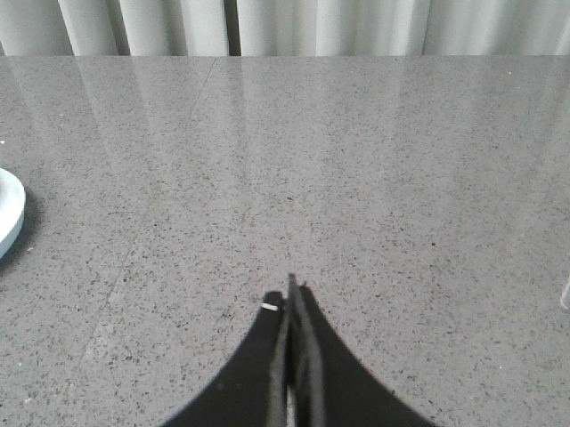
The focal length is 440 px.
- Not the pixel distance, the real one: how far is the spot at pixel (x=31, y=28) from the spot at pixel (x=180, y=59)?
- 9.3 inches
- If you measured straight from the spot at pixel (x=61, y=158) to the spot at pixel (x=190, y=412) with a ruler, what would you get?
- 17.6 inches
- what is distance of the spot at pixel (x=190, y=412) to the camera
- 2.5 inches
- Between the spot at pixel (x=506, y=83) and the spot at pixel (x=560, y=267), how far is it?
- 13.7 inches
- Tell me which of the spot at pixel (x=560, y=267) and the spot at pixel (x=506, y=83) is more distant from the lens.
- The spot at pixel (x=506, y=83)
